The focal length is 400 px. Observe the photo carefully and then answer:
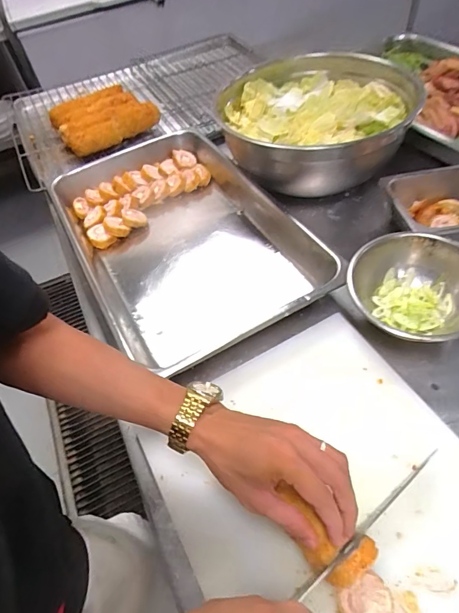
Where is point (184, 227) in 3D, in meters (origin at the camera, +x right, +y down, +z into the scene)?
(-0.085, -0.151, 0.768)

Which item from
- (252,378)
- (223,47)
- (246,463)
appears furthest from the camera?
(223,47)

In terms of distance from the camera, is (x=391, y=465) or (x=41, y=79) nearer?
(x=391, y=465)

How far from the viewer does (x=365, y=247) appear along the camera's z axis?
1.872ft

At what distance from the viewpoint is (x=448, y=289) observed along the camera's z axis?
0.56 metres

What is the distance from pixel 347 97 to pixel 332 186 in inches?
7.11

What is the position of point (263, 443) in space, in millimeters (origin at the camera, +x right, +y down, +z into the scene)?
(29, 117, 345)

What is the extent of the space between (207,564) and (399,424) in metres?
0.26

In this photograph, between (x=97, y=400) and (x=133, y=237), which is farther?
(x=133, y=237)

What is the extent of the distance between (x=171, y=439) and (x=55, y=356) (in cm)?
13.3

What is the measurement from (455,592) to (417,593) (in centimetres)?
3.1

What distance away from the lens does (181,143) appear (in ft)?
2.87

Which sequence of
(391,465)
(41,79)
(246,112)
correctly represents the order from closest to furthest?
(391,465), (246,112), (41,79)

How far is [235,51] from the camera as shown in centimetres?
124.2

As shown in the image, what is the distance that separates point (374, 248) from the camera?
582 millimetres

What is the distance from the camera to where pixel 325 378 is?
519mm

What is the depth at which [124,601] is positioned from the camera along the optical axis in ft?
1.25

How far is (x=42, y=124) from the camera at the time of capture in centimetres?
107.2

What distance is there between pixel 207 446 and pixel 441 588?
24.5 cm

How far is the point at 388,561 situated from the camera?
38.3 cm

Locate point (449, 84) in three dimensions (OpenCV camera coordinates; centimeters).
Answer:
(45.5, -46.0, 83.7)

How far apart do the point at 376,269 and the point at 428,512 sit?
318 millimetres

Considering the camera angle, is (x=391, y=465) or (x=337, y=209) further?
(x=337, y=209)
